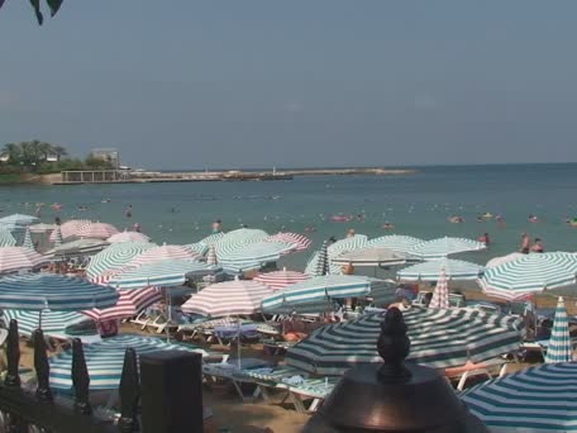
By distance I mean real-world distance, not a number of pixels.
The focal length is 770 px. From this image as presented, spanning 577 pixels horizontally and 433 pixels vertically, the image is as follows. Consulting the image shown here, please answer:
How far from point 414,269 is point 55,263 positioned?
41.4 feet

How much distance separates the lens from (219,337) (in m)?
14.0

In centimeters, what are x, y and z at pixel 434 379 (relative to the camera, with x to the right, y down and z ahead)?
(20, 22, 104)

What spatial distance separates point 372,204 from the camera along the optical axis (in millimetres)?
67362

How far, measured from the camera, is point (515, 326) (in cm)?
940

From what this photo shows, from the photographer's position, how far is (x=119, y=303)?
13.5 m

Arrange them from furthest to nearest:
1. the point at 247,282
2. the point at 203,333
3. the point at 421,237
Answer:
the point at 421,237 → the point at 203,333 → the point at 247,282

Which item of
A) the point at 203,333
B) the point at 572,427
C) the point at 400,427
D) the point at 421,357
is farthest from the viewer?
the point at 203,333

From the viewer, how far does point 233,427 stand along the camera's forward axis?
30.5 ft

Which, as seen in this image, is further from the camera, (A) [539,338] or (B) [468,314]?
(A) [539,338]

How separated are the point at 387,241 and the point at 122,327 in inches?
284

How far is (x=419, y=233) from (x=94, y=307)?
3246 cm

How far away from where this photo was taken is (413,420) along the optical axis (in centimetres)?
98

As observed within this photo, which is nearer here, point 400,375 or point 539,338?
point 400,375

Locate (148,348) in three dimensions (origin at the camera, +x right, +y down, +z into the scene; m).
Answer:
(-1.42, 1.34, 7.81)

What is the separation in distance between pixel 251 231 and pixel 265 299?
11.0 metres

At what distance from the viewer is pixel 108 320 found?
13.5m

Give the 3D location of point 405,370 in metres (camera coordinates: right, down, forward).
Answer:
(0.16, 0.21, 1.04)

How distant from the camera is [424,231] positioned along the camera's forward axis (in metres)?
42.8

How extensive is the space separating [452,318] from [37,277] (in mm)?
5780

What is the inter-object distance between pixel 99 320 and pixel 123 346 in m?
5.54

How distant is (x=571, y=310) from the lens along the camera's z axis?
57.5 feet

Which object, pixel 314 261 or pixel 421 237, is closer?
pixel 314 261
